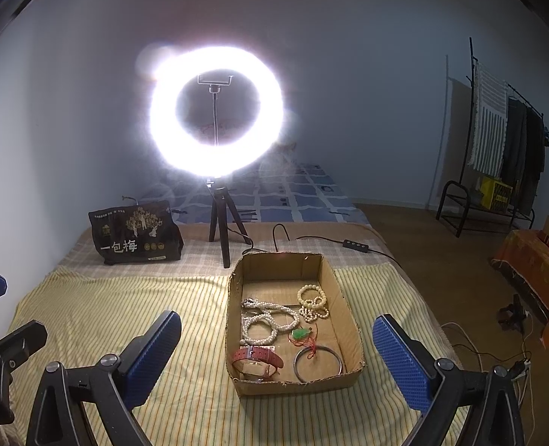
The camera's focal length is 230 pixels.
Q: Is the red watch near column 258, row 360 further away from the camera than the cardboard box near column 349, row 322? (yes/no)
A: no
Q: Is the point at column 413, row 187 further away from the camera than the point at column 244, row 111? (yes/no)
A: yes
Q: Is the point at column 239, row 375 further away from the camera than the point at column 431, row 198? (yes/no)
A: no
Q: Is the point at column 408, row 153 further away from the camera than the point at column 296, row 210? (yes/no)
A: yes
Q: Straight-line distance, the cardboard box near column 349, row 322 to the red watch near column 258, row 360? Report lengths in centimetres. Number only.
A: 14.6
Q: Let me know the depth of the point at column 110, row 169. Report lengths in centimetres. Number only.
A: 76.4
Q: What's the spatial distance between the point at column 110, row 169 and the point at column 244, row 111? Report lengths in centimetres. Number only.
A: 69.9
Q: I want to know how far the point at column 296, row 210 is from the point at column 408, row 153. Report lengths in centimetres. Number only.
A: 148.1
